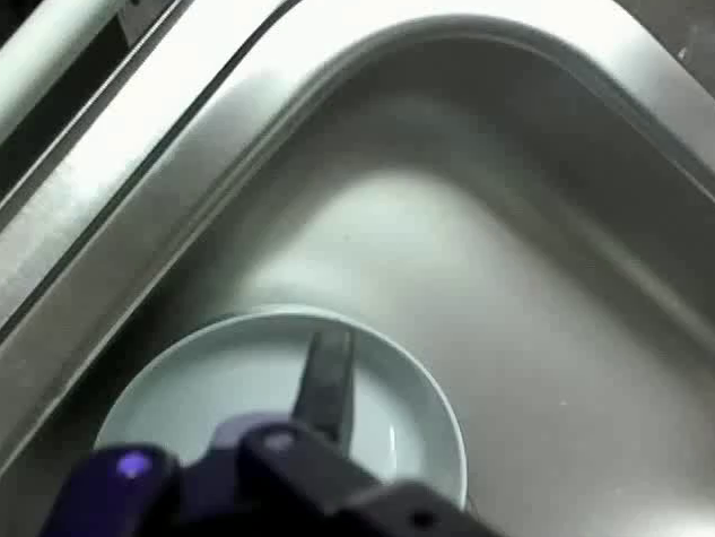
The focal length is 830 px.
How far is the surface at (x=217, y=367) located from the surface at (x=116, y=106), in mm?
Looks like 180 mm.
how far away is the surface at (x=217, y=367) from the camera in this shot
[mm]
It's 451 mm away.
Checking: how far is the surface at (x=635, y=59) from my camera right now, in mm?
About 314 mm from the camera.
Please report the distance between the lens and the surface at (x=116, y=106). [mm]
That's 312 mm.
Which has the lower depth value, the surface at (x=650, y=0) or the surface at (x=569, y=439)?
It's the surface at (x=650, y=0).
